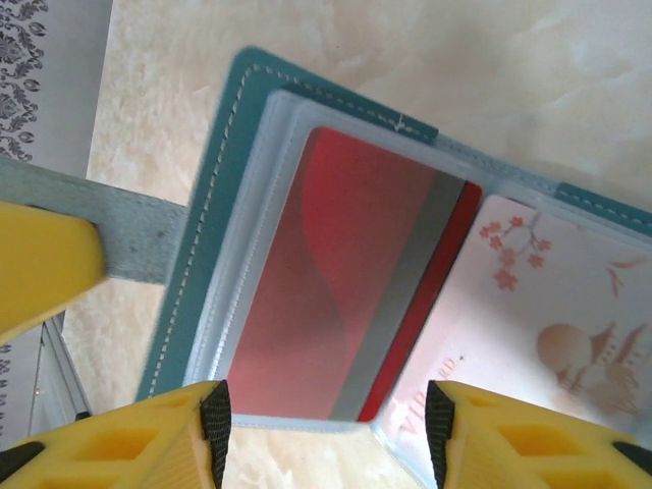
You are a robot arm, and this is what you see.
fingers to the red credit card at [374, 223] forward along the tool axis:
2.5 cm
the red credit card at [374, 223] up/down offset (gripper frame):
up: 3.4 cm
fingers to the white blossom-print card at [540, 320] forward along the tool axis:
1.3 cm
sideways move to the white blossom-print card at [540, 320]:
right: 5.3 cm
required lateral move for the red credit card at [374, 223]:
right
